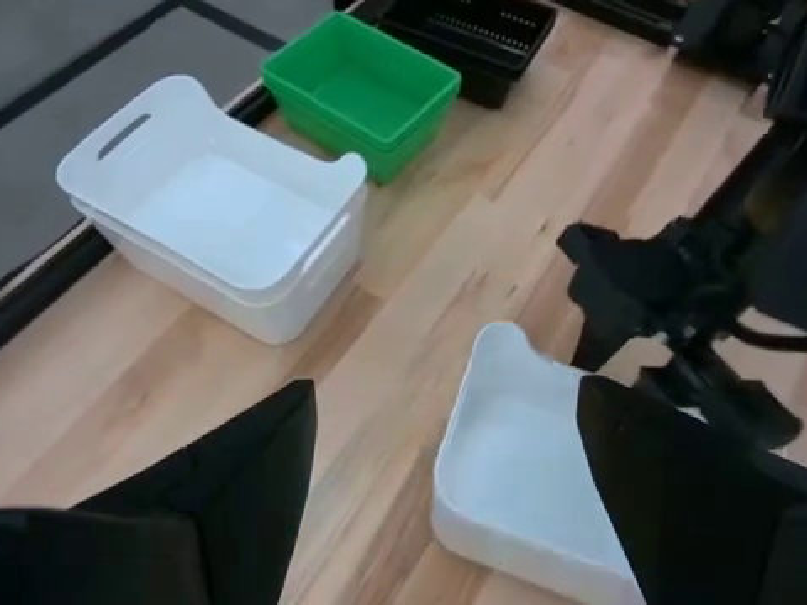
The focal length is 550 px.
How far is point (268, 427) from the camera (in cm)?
8.1
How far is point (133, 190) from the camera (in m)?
0.455
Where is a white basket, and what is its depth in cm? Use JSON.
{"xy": [226, 210], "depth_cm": 49.0}
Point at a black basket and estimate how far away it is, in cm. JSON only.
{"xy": [483, 36], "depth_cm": 59.7}
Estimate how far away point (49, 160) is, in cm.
162.1
